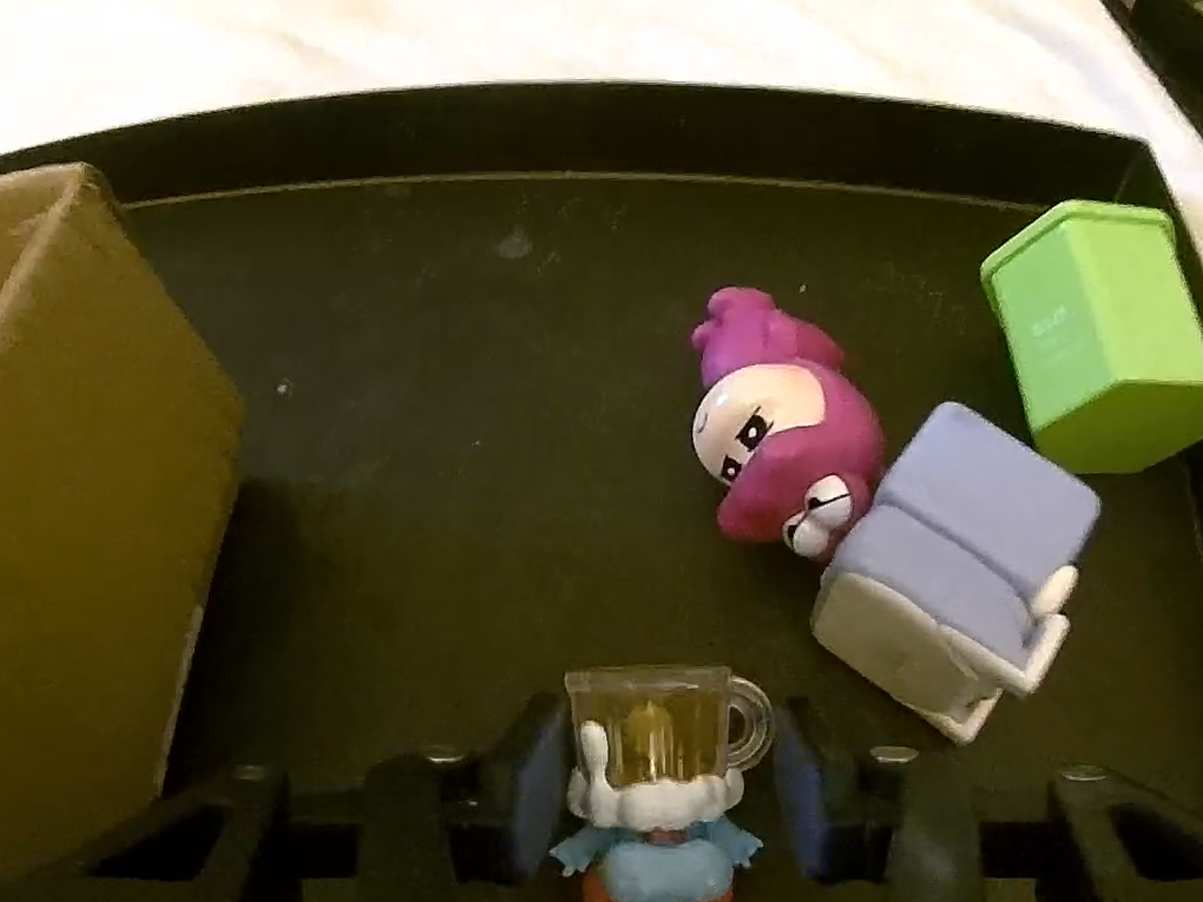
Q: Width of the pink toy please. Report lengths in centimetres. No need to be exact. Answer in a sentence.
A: The span of the pink toy from edge to edge is 4cm.
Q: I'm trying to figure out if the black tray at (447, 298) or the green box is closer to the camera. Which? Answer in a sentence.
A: When the black tray at (447, 298) and the green box are compared by distance to the camera, the closer is the green box.
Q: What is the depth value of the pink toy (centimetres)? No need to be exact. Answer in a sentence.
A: The distance from the camera to the pink toy is 17cm.
